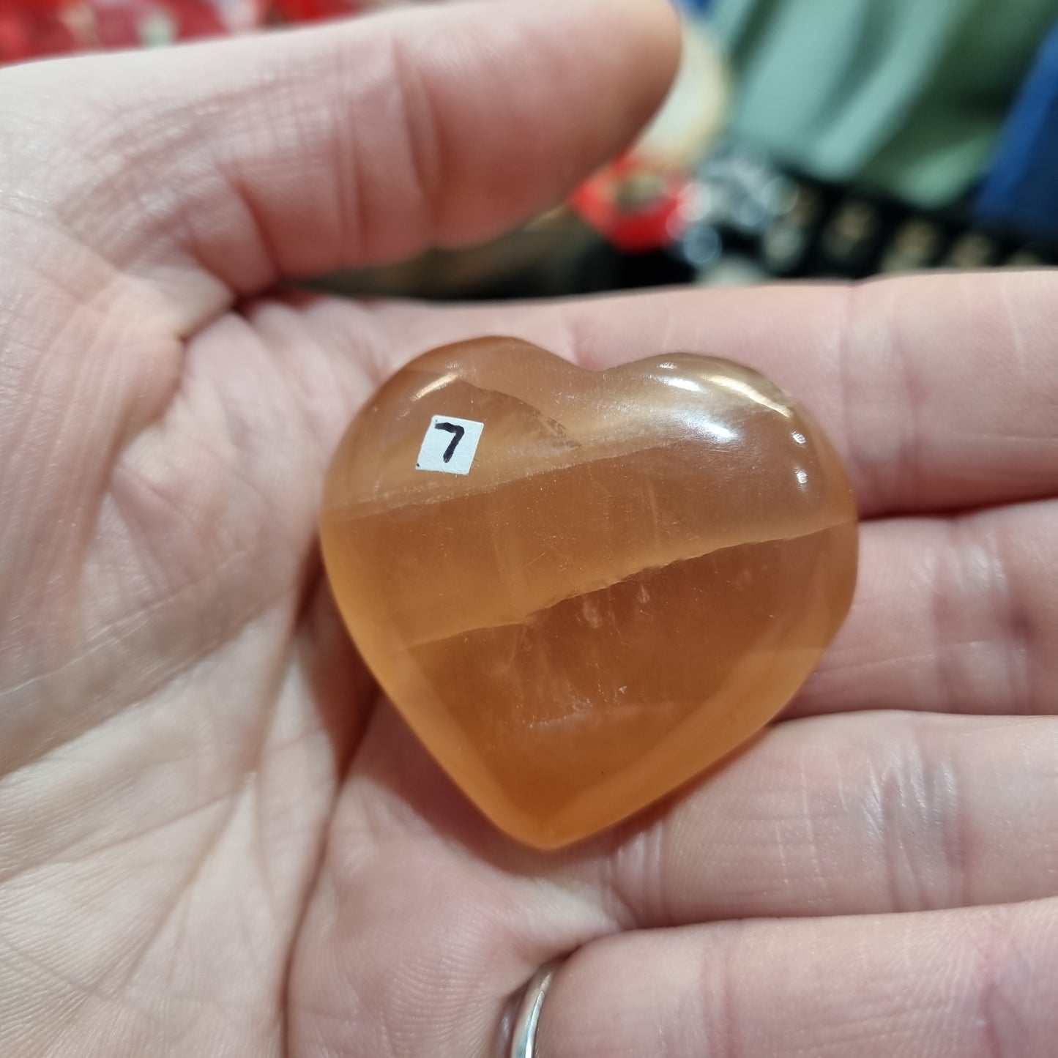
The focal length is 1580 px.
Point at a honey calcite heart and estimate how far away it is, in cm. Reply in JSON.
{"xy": [584, 570], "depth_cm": 14.4}
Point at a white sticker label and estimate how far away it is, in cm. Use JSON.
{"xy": [449, 444], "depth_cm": 14.9}
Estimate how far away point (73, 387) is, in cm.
14.9
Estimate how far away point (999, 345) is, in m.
0.160
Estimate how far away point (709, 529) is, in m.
0.144
